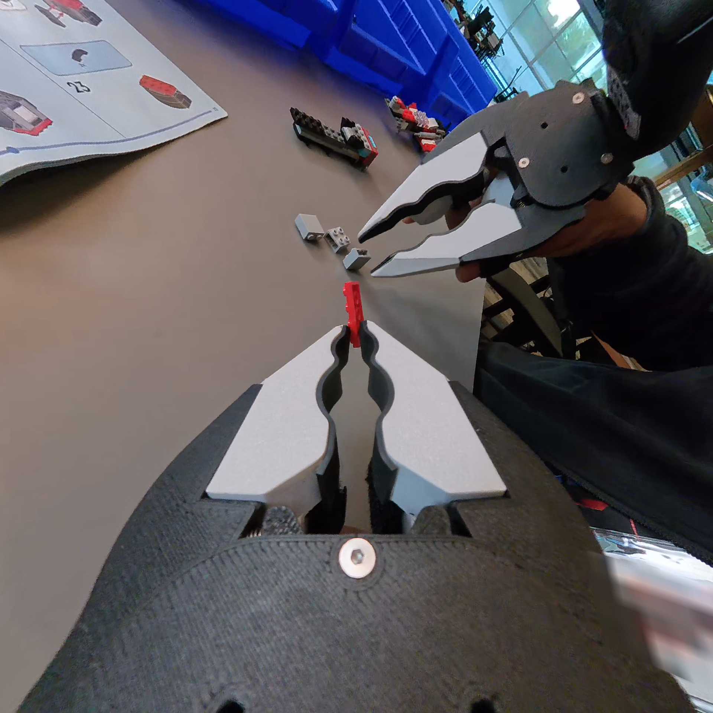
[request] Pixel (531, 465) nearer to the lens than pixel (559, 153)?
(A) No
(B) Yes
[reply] B
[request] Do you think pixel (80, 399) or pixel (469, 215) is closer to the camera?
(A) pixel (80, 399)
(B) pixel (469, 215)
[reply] A
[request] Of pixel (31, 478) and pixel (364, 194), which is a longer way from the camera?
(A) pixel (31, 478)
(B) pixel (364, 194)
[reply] B
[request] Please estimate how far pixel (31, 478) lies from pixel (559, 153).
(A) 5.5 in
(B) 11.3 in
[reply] B
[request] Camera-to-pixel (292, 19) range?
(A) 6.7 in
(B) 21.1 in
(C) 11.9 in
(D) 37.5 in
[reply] C
